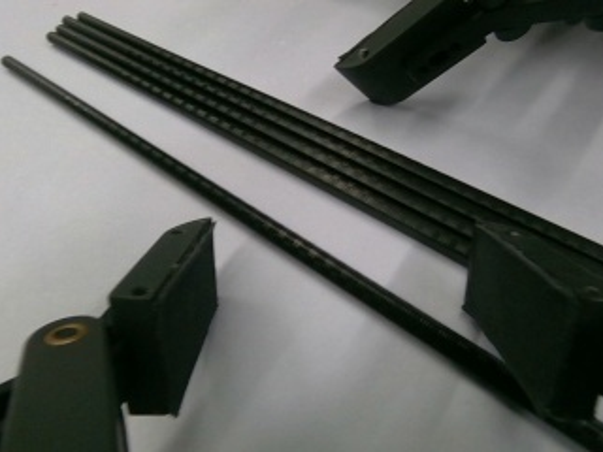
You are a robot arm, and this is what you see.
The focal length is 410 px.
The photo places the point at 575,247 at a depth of 108 mm.
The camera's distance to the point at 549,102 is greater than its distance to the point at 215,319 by 40 mm.
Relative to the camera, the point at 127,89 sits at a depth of 142 mm.
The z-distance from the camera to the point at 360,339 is 99 mm.
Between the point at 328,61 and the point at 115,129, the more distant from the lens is the point at 328,61.
